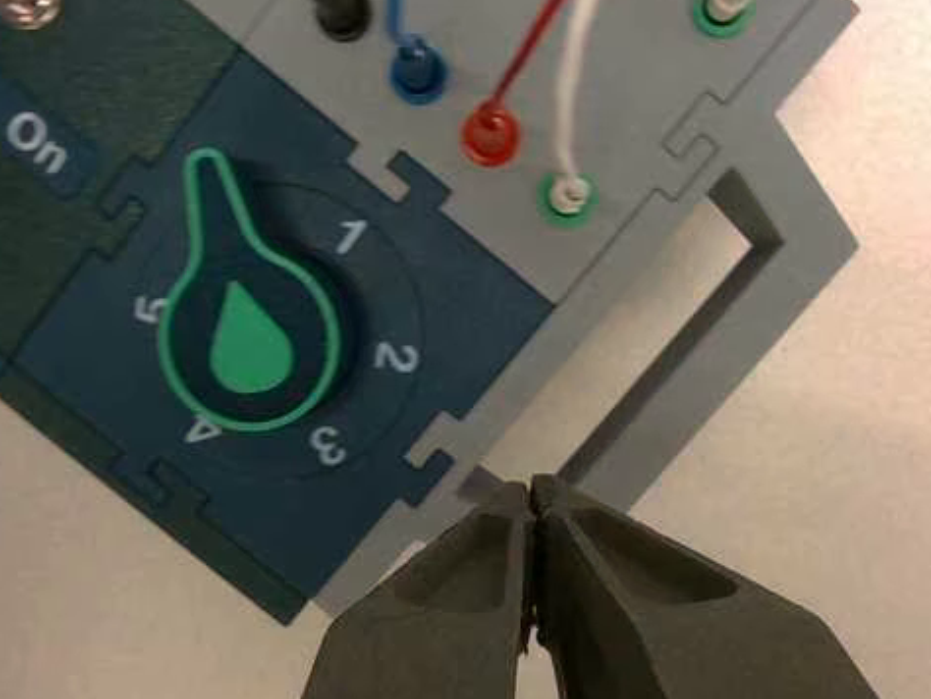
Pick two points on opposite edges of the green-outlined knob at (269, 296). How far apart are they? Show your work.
Physical size ≈ 3.7 cm
Opposite edges: (178, 282), (335, 307)
Apparent size = √((335 − 178)² + (307 − 282)²) = 159 px
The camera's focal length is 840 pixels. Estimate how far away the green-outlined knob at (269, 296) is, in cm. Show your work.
Depth = focal length × physical size / apparent size = 840 × 3.7 / 159 = 19.5 cm
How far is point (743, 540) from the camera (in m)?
0.30
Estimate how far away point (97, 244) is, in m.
0.21
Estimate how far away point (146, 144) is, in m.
0.21
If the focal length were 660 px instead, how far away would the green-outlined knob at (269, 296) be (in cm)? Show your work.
Depth = focal length × physical size / apparent size = 660 × 3.7 / 159 = 15.4 cm
